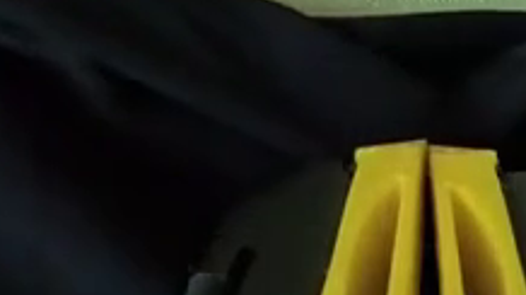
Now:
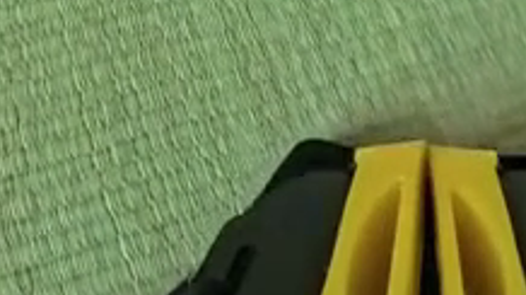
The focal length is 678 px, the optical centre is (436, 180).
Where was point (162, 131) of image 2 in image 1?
out of view
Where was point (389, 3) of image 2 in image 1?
out of view
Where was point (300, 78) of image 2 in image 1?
out of view
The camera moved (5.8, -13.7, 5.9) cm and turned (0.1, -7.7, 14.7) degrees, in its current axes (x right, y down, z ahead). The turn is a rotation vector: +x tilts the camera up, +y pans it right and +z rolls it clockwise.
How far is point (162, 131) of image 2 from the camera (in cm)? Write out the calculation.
In image 1: out of view, so can't triangulate
Depth by eye ≈ 21.2 cm
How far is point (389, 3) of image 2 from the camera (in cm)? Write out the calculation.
In image 1: out of view, so can't triangulate
Depth by eye ≈ 25.6 cm
